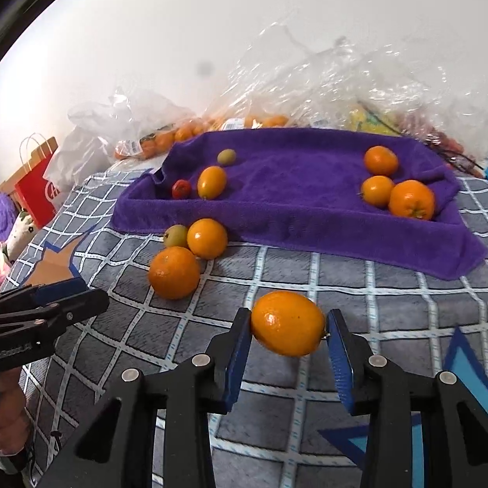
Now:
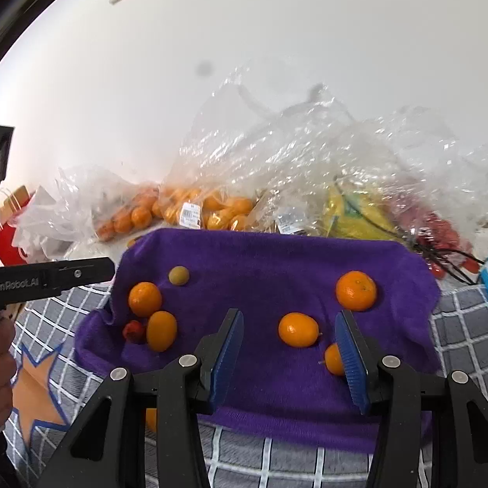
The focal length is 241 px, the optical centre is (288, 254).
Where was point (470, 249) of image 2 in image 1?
[474, 158]
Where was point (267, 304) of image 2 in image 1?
[307, 170]
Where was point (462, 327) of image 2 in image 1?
[474, 201]
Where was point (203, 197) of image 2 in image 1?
[245, 113]
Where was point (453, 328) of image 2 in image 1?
[467, 201]
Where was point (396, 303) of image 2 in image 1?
[415, 170]
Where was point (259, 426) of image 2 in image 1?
[312, 216]
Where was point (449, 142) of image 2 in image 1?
[442, 64]
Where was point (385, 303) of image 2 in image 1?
[406, 176]
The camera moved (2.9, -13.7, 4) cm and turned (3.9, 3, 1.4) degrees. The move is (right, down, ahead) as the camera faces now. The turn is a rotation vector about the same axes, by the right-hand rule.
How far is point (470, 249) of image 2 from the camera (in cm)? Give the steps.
Same point in image 1: (474, 158)
Lens distortion: too large to triangulate
Depth by eye ≈ 27.4 cm
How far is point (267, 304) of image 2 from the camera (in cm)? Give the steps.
Same point in image 1: (307, 170)
Lens distortion: small
Without the rotation = (307, 170) rotated by (-3.9, -3, -1.4) degrees = (292, 188)
Disparity in y = 188 - 304 = -116 px
Pixels from centre = 188 - 254 = -66 px
Depth = (focal length * move down - pixels from centre * move ahead) / disparity = (241 * (-13.7) - (-66) * 4) / (-116) = (-3301.7 - (-264)) / (-116) = -3037.7 / (-116) = 26.2 cm
